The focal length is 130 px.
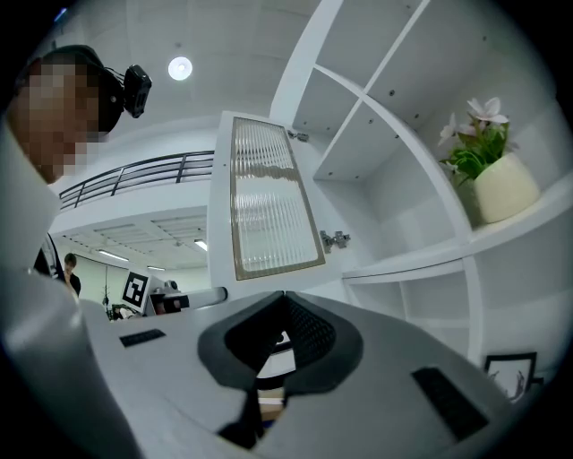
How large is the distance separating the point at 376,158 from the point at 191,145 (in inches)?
138.29

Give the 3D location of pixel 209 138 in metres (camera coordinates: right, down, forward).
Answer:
(-1.809, -2.018, 2.558)

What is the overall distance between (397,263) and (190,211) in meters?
2.211

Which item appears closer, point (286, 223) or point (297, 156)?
point (286, 223)

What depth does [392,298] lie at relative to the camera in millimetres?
333

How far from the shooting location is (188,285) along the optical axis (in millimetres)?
3964

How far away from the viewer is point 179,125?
229.9 centimetres

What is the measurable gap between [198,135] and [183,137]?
0.389 meters

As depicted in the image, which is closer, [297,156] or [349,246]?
[349,246]

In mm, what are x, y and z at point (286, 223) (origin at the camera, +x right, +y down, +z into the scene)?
(-1, -6, 348)

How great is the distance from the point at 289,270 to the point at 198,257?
449.4 centimetres

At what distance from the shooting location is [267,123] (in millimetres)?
495

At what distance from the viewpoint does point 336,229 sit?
379 millimetres

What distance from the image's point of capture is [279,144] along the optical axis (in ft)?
1.497

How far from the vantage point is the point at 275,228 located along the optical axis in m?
0.335

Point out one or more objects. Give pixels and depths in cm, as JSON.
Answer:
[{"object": "door", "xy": [268, 207], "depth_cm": 35.1}]

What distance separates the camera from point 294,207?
1.219 ft

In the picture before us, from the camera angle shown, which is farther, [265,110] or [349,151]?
[265,110]
